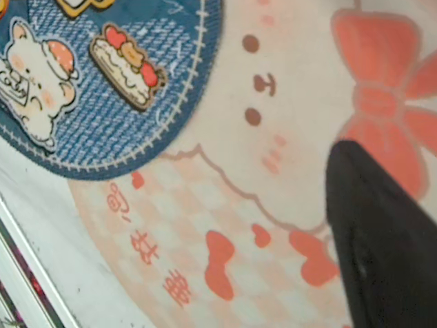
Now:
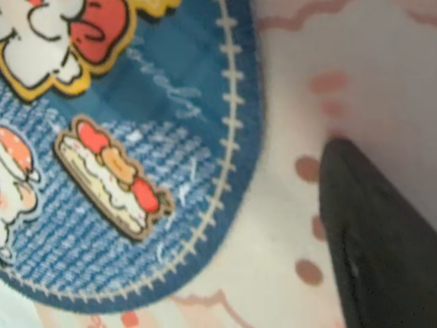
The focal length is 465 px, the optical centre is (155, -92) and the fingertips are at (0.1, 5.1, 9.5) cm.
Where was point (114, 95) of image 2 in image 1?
[130, 4]
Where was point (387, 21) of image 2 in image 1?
out of view
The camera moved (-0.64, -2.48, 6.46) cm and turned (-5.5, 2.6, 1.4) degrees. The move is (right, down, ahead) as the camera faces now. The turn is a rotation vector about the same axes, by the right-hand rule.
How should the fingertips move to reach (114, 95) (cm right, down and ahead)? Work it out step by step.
In image 1: (130, 4)
Lens distortion: small
With the camera's turn undone = (130, 4) rotated by (5.5, -2.6, -1.4) degrees = (111, -41)
Parallax in y = -41 - 95 = -136 px
Pixels from centre = -41 - (-92) = 51 px
Depth = (focal length * move down - pixels from centre * move ahead) / parallax = (465 * (-2.48) - 51 * 6.46) / (-136) = (-1153.2 - 329.46) / (-136) = -1482.66 / (-136) = 10.9 cm
Right of the camera: about -1.0 cm
Down from the camera: about 4.1 cm
Offset = (right, down, depth) - fingertips = (-1.0, 4.1, 10.9) - (0.1, 5.1, 9.5) = (-1.1, -1.0, 1.4) cm
Between the fingers? no
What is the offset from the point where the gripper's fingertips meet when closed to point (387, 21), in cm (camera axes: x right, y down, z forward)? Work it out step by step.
In image 1: out of view, so can't triangulate
Depth by eye: about 8.5 cm
Right of the camera: about 4.3 cm
Down from the camera: about 1.9 cm
Offset = (right, down, depth) - fingertips = (4.3, 1.9, 8.5) - (0.1, 5.1, 9.5) = (4.2, -3.2, -1.0) cm
Between the fingers? no
